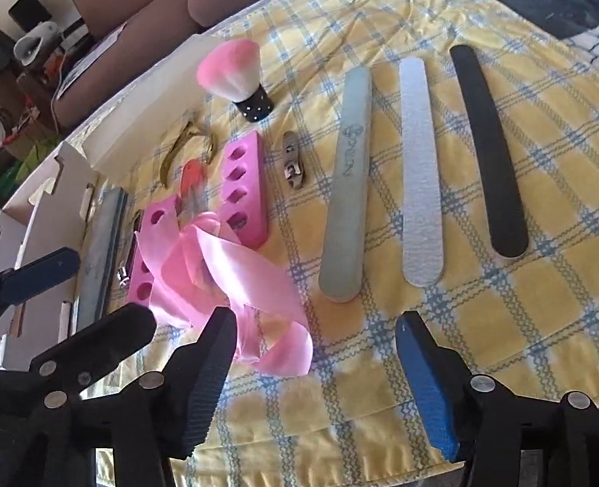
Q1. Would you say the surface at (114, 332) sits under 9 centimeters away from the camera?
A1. no

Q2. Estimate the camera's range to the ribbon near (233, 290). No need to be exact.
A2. about 16 centimeters

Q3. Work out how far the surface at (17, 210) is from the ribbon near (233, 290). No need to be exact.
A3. about 41 centimeters

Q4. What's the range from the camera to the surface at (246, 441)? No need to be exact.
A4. about 15 centimeters

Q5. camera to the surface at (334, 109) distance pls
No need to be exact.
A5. about 23 centimeters

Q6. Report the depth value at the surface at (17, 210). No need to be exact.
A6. about 36 centimeters

